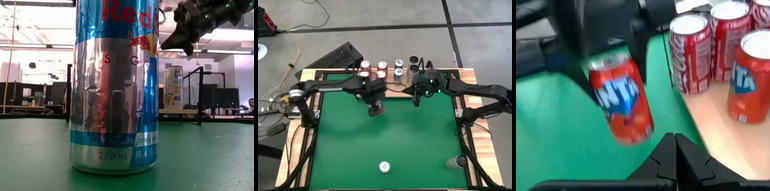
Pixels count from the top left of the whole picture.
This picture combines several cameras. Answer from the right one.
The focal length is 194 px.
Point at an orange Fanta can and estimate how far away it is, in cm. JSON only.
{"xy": [621, 98], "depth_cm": 23.3}
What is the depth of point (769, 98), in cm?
24.8
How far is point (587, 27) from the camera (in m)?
0.19
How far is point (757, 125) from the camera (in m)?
0.29
